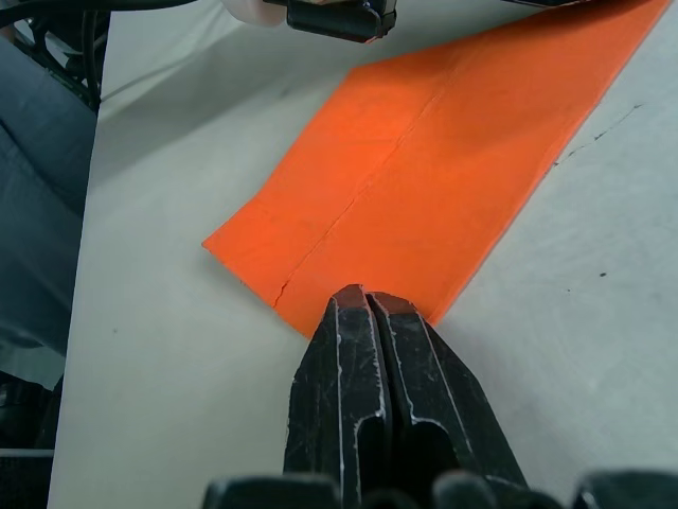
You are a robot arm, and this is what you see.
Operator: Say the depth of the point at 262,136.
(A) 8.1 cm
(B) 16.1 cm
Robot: (B) 16.1 cm
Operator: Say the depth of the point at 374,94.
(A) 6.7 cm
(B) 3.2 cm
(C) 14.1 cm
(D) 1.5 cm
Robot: (C) 14.1 cm
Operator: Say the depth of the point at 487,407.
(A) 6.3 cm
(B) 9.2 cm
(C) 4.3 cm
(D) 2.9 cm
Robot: (A) 6.3 cm
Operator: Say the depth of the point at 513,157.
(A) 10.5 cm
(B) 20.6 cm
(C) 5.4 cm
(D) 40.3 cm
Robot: (A) 10.5 cm
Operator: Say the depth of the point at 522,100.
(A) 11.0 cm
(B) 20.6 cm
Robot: (A) 11.0 cm
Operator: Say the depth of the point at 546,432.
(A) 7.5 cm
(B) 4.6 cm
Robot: (A) 7.5 cm
